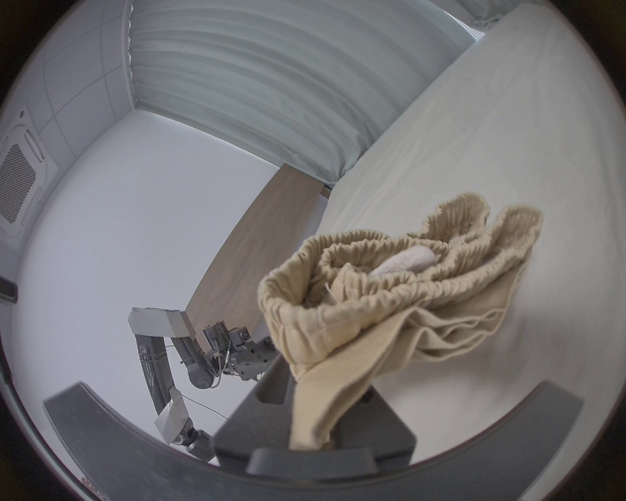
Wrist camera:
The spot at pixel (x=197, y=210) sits 100.1 centimetres from the camera.
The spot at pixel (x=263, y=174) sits 129.5 centimetres from the camera.
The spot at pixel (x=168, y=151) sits 103.0 centimetres from the camera.
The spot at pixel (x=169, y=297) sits 77.1 centimetres from the camera.
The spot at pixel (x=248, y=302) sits 89.3 centimetres from the camera.
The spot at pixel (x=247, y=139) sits 118.2 centimetres from the camera.
